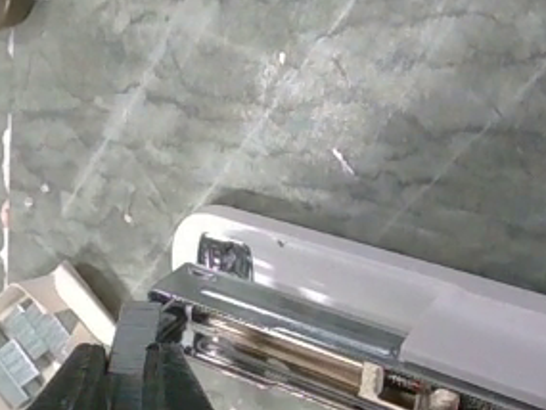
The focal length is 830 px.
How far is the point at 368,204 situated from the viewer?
0.577 feet

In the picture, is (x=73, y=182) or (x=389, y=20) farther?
(x=73, y=182)

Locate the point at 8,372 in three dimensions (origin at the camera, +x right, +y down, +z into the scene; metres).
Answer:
(-0.084, 0.053, 0.254)

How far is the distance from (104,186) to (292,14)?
0.072m

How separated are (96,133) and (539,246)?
10.7 cm

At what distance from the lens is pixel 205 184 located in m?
0.196

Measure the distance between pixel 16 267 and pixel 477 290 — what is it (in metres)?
0.141

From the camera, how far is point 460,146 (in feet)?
0.531

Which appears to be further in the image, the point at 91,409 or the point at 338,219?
the point at 338,219

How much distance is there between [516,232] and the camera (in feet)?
0.535

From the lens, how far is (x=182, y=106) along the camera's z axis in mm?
191

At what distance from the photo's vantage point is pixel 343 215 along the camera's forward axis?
18.0 cm

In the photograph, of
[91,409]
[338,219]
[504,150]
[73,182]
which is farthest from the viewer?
[73,182]

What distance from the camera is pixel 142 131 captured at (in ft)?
0.653

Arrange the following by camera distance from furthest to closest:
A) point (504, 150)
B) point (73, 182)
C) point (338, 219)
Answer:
1. point (73, 182)
2. point (338, 219)
3. point (504, 150)

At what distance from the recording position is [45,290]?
0.227 metres

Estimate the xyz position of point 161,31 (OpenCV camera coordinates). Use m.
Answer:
(-0.025, -0.038, 0.186)

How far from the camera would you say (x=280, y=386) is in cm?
16.3

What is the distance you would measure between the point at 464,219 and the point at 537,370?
33 millimetres

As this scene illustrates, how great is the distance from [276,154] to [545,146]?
2.15 inches

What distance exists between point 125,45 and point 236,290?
6.4cm

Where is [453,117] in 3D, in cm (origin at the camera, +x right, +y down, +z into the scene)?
(3.3, -1.6, 16.1)
